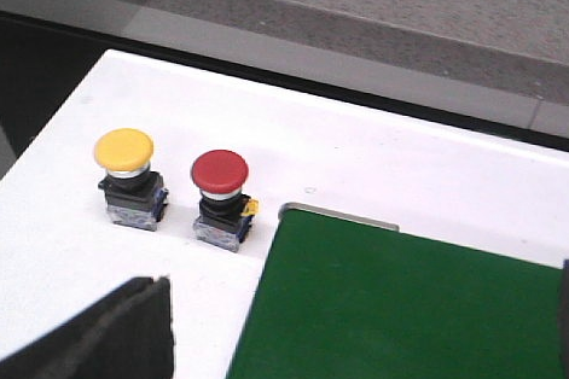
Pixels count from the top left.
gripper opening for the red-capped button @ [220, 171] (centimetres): 3.7
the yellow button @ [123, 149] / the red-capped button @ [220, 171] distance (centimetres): 6.7
